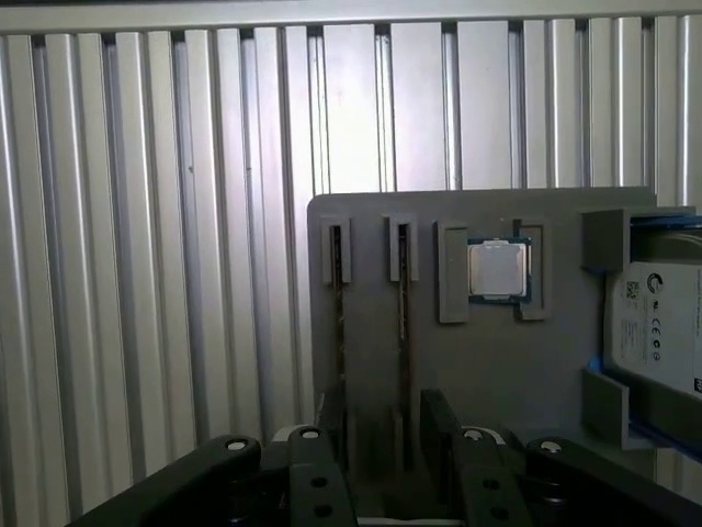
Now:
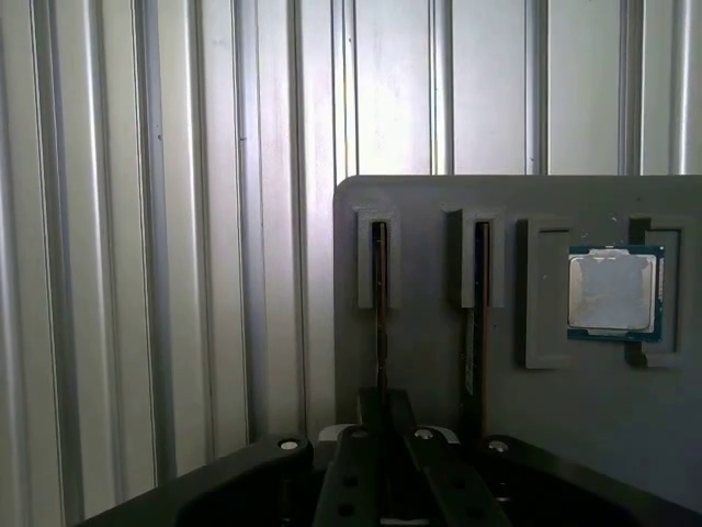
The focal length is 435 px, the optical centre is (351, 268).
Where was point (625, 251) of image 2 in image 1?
[506, 242]
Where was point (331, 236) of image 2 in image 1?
[310, 235]
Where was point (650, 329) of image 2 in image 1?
[524, 294]
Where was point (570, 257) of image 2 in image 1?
[469, 246]
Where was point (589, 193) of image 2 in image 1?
[483, 203]
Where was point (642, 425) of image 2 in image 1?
[524, 361]
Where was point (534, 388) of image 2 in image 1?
[450, 336]
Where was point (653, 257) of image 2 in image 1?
[523, 245]
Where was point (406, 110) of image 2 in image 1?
[359, 148]
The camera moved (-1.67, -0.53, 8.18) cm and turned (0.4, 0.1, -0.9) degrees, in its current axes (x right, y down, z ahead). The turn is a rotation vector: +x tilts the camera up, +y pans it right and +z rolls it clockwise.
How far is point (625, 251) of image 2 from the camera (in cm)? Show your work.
In image 1: (506, 242)
Lens distortion: small
Without the rotation = (506, 242) rotated by (-0.4, -0.1, 0.9) degrees = (505, 247)
Parallax in x = 505 - 625 = -120 px
Pixels from centre = 505 - 351 = 154 px
Depth = (focal length × move right - pixels from centre × move ahead) / parallax = (435 × (-1.67) - 154 × 8.18) / (-120) = (-726.45 - 1259.72) / (-120) = -1986.17 / (-120) = 16.6 cm
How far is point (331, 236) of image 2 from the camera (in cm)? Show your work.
In image 1: (310, 235)
Lens distortion: small
Without the rotation = (310, 235) rotated by (-0.4, -0.1, 0.9) degrees = (310, 237)
Parallax in x = 310 - 331 = -21 px
Pixels from centre = 310 - 351 = -41 px
Depth = (focal length × move right - pixels from centre × move ahead) / parallax = (435 × (-1.67) - (-41) × 8.18) / (-21) = (-726.45 - (-335.38)) / (-21) = -391.07 / (-21) = 18.6 cm
